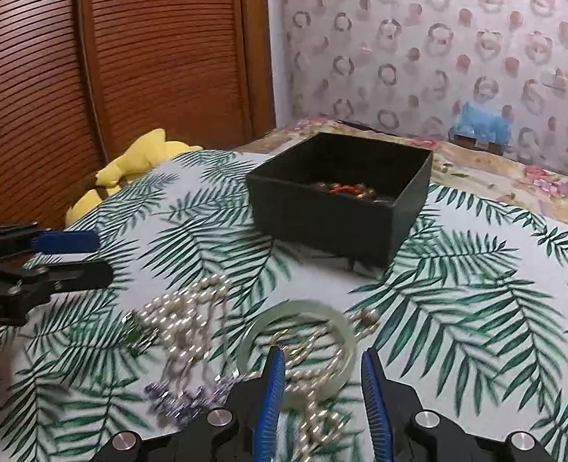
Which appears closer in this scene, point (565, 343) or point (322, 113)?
point (565, 343)

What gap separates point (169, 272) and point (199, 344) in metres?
0.093

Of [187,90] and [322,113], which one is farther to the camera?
[322,113]

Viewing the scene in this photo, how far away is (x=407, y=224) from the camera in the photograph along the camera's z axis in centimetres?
25.3

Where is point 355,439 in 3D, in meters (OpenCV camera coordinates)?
(0.034, 0.102, 0.131)

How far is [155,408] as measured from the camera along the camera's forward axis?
0.518 feet

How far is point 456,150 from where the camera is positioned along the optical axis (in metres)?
1.205

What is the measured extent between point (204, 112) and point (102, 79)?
18.97 inches

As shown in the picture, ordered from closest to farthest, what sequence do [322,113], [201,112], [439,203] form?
[439,203] < [201,112] < [322,113]

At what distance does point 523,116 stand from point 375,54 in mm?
1017

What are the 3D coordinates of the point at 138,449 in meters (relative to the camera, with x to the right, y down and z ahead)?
(-0.039, 0.052, 0.060)

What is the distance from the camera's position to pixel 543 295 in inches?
7.23

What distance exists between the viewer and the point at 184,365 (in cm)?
18.2

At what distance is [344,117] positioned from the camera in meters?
2.190

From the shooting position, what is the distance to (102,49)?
2.522ft

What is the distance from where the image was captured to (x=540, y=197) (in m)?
0.884

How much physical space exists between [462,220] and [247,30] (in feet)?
4.555

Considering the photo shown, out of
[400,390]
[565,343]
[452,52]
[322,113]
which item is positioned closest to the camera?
[400,390]

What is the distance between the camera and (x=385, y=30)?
1.706 meters

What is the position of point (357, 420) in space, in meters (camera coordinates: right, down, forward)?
(0.036, 0.096, 0.140)

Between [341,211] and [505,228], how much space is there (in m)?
0.179

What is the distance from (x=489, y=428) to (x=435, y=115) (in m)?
2.096

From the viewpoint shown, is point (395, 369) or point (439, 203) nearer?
point (395, 369)
